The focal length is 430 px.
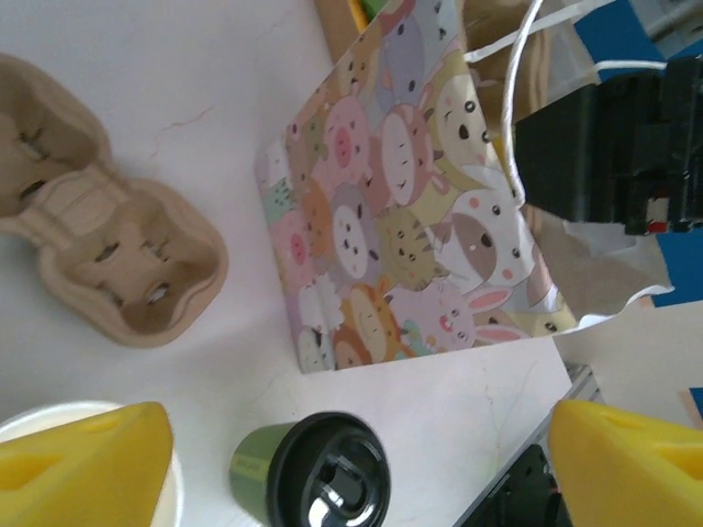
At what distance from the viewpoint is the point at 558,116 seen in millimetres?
191

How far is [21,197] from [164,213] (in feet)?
0.299

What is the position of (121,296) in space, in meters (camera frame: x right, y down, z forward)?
(-0.169, 0.025, 0.315)

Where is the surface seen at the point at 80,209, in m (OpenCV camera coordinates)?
(-0.174, -0.034, 0.274)

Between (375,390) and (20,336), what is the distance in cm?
30.0

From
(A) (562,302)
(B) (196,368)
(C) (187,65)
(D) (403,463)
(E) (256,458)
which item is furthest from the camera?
(D) (403,463)

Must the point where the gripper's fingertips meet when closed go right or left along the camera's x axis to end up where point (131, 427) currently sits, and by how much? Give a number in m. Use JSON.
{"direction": "left", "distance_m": 0.042}

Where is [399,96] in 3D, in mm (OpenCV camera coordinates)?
(27, -95, 245)

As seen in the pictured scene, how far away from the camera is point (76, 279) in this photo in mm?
290

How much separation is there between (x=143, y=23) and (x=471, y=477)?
0.574 metres

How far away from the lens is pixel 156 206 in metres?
0.311

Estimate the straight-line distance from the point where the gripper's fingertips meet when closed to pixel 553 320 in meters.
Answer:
0.137

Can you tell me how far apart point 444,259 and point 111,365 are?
24.6cm

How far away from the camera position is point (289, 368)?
390 millimetres

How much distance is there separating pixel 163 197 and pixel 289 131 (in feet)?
0.387

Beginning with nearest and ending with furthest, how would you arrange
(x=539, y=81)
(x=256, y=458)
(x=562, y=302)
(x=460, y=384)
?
1. (x=562, y=302)
2. (x=539, y=81)
3. (x=256, y=458)
4. (x=460, y=384)

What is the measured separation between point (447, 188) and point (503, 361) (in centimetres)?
41.9

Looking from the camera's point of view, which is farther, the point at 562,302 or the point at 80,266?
the point at 80,266

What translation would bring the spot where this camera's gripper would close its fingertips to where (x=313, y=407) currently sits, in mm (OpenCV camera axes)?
(-37, 97, 300)

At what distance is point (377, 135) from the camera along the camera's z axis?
10.56 inches

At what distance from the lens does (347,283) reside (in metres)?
0.321

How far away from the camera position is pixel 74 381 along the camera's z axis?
0.292 metres

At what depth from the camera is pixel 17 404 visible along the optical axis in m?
0.272

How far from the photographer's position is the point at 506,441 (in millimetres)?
536

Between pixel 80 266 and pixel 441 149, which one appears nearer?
pixel 441 149

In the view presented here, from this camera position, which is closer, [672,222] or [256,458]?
[672,222]

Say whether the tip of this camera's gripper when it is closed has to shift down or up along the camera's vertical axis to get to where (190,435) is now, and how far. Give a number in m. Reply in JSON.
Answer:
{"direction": "down", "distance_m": 0.096}
